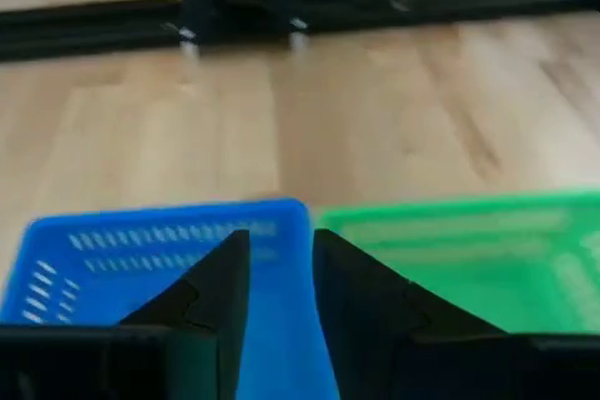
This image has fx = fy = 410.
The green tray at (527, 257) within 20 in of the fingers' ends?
Yes.

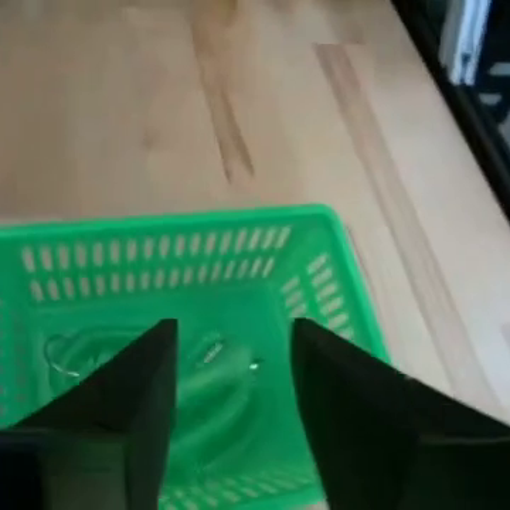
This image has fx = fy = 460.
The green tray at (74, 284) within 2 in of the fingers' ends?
No.

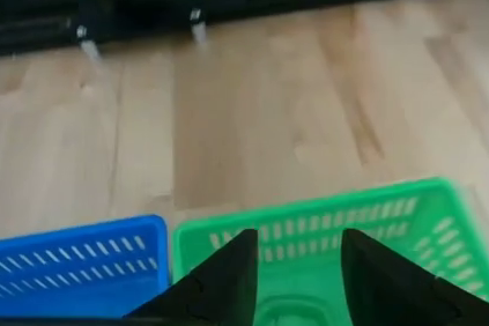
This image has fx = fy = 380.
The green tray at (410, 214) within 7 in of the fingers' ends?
Yes.

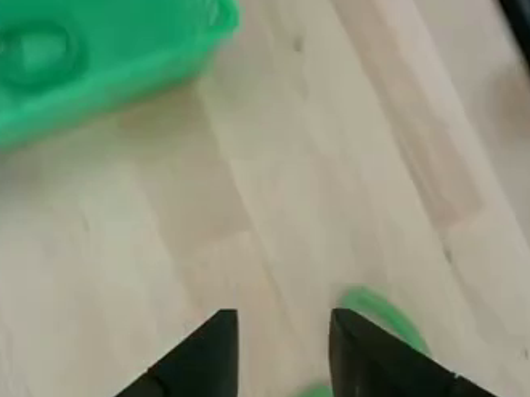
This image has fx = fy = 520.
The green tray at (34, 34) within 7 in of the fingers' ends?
No.

